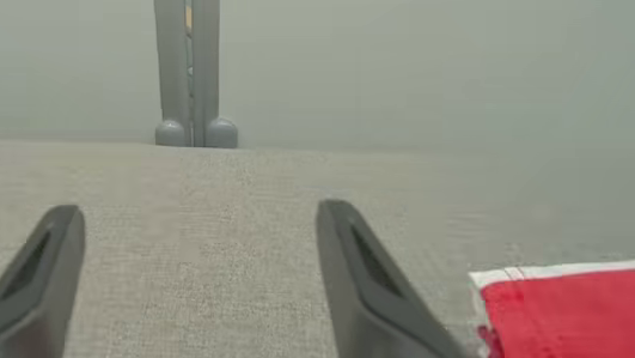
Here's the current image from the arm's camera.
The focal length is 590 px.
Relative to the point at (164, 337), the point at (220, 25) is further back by 43 cm.
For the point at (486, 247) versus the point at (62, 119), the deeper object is the point at (62, 119).
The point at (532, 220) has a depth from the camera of 38 cm.
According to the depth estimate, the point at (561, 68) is 75 cm from the camera.
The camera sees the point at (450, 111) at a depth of 77 cm.
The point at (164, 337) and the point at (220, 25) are 50 cm apart.
